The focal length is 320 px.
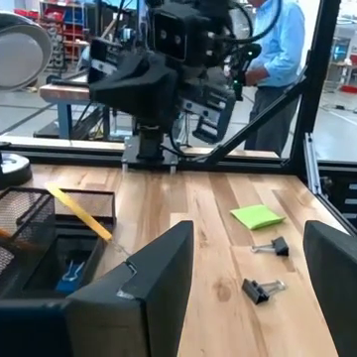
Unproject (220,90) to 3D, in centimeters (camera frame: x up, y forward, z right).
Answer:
(8.7, 31.7, 4.3)

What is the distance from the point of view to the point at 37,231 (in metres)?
0.392

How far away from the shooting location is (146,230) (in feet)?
1.765

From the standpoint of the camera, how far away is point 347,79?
4.606 metres

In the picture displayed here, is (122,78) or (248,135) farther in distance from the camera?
(248,135)

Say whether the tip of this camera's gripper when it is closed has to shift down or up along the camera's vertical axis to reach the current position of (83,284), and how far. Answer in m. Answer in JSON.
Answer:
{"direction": "down", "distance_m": 0.105}

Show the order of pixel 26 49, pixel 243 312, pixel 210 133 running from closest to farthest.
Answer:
pixel 210 133
pixel 243 312
pixel 26 49

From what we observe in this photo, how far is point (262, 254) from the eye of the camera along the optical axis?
48.3 cm

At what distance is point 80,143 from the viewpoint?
88.1 cm

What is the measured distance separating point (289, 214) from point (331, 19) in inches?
17.25

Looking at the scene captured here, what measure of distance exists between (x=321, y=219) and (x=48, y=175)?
0.571m

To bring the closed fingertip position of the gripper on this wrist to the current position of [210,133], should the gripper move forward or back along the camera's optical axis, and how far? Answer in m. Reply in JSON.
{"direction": "forward", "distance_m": 0.228}

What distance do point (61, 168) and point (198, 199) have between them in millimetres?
327

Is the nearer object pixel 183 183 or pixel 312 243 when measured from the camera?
pixel 312 243

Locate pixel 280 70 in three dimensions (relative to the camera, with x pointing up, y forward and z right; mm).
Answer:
(512, 1474, 484)

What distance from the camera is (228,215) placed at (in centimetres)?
59.4

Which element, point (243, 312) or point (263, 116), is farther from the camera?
point (263, 116)

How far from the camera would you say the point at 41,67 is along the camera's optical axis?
586mm

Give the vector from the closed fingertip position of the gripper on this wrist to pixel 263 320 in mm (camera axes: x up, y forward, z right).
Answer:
(-147, 257, 73)

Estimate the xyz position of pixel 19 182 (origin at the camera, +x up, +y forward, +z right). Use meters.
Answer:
(-0.009, 0.676, -0.306)

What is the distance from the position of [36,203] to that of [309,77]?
61.6cm

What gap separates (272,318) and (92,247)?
246mm

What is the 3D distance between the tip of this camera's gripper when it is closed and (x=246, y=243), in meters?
0.422

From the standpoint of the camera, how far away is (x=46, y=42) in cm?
56.4

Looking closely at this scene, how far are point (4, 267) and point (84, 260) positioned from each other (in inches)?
3.99

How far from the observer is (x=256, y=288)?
400 mm

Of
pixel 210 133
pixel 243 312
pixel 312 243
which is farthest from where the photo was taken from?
pixel 243 312
